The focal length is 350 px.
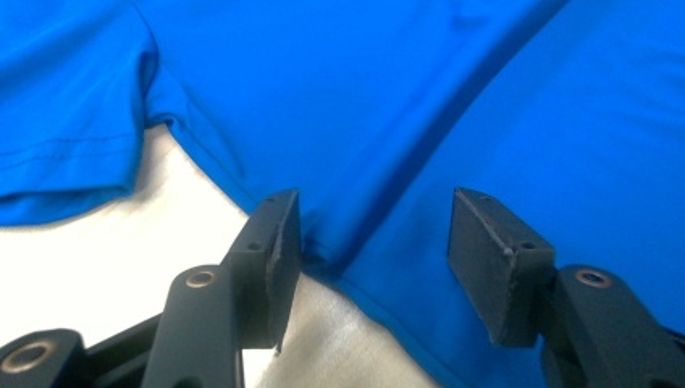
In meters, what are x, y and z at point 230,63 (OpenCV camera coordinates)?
(-0.045, -0.052, 0.140)

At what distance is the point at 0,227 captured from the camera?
4.67 inches

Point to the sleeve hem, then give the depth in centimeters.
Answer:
(71, 194), 12.0 centimeters

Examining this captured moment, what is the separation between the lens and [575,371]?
0.059 metres

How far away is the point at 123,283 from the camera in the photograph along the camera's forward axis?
0.362ft

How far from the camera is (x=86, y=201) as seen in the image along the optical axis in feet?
0.396

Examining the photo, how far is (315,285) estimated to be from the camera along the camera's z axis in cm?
9.9

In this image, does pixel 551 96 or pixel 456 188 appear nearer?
pixel 456 188

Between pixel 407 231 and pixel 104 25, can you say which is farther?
pixel 104 25

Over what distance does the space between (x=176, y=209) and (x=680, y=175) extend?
16.1 cm

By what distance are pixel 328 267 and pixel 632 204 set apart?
0.299 feet

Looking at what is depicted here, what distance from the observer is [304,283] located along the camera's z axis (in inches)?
3.91

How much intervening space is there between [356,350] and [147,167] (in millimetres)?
97

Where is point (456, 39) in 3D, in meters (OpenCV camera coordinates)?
(0.047, -0.064, 0.144)

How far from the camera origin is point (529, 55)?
0.462ft

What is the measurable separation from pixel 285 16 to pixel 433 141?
93 mm

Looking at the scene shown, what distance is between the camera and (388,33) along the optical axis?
0.486ft

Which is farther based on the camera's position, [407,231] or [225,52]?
[225,52]
